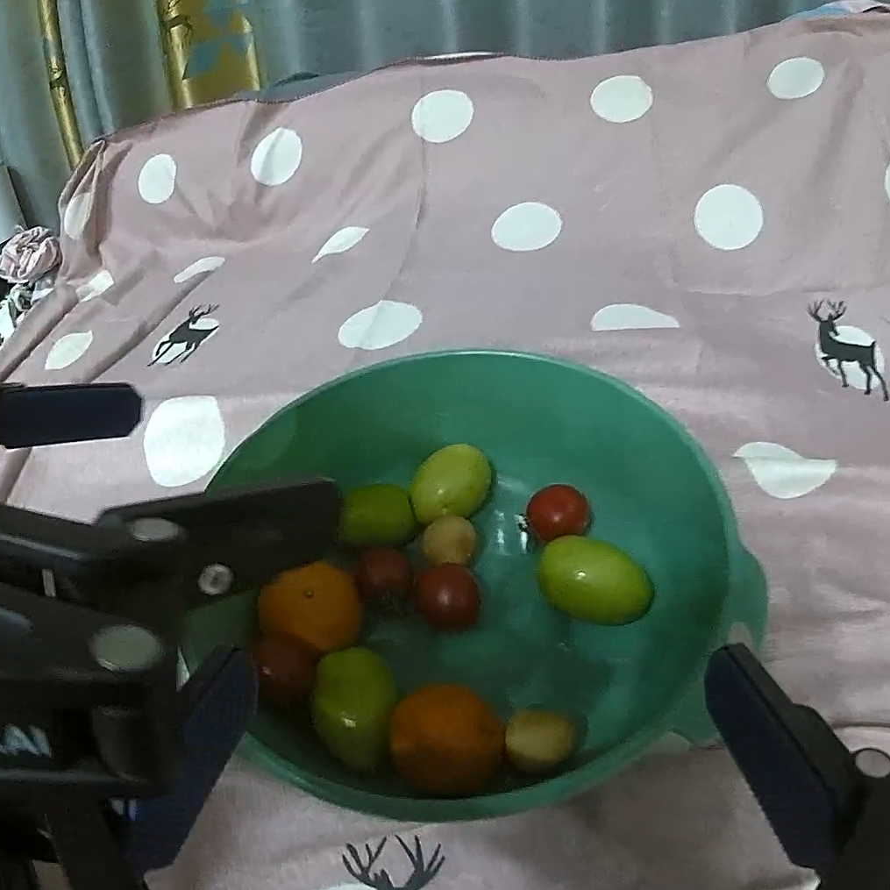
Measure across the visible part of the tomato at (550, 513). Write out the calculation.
True size ≈ 3.1 cm
Edges: (525, 519), (588, 505)
Apparent size = sqrt((588 - 525)^2 + (519 - 505)^2) = 65 px
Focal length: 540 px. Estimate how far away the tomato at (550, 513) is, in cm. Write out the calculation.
Depth = focal length * true size / apparent size = 540 * 3.1 / 65 = 25.8 cm
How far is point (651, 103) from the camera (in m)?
0.440
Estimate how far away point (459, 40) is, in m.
0.697
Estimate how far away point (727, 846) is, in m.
0.163
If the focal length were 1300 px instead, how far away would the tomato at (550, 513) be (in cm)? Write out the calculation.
Depth = focal length * true size / apparent size = 1300 * 3.1 / 65 = 62.0 cm
